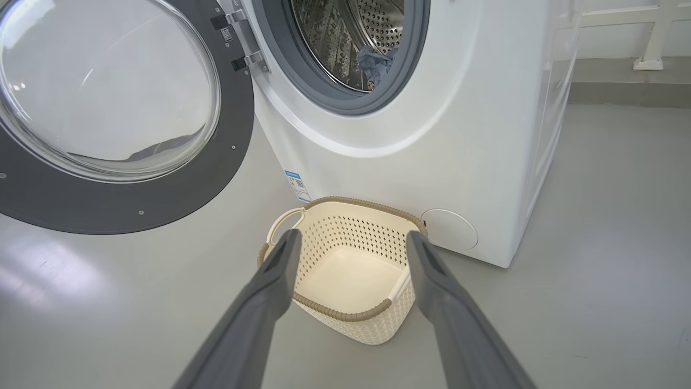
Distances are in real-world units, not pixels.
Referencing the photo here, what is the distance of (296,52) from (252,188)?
23.40 inches

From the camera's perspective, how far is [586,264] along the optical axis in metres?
0.44

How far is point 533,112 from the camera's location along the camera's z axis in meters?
0.28

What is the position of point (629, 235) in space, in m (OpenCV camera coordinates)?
(0.516, 0.077, 0.454)

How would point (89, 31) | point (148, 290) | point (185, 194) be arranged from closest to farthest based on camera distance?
point (89, 31)
point (185, 194)
point (148, 290)

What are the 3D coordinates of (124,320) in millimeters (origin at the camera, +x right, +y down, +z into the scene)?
(-549, 318, 633)

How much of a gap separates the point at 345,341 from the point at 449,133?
376 mm

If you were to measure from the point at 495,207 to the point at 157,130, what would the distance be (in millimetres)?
559

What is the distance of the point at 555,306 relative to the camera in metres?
0.40

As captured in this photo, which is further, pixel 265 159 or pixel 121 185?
pixel 265 159

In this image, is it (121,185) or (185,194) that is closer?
(121,185)

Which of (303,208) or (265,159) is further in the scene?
(265,159)

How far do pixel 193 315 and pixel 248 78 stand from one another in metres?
0.53

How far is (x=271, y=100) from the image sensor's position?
1.838 feet

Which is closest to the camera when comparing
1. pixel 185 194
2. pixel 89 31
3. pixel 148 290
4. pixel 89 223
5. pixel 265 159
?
pixel 89 31

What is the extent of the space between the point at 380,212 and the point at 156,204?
0.42 m

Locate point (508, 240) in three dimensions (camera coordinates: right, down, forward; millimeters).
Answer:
(254, 73, 406)

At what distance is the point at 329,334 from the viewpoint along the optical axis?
0.47 meters

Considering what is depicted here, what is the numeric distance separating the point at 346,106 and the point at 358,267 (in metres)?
0.33

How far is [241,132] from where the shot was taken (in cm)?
53.8

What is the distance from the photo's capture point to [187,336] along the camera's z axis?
0.54 metres

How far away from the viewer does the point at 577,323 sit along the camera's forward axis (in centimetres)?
37.3

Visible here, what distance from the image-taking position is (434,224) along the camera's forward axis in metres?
0.48
